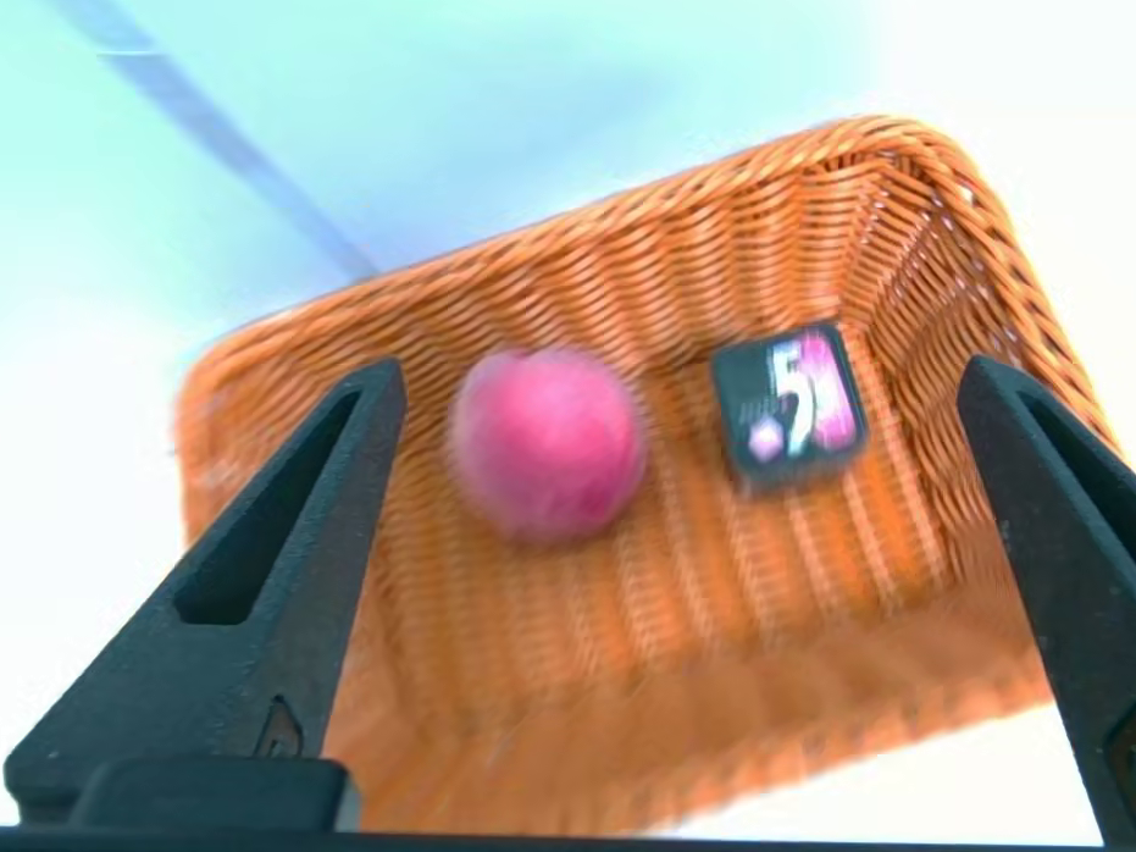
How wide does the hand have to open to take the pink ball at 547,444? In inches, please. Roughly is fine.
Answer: About 3 in.
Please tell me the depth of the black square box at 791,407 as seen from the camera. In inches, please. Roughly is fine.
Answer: 10 in.
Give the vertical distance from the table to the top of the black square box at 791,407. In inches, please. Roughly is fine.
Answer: It reaches 4 in.
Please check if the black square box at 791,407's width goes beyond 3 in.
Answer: no
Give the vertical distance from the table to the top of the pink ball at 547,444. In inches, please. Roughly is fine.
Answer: Its top is 3 in up.
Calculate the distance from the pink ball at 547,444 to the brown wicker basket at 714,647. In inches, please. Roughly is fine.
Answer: Around 4 in, point to point.
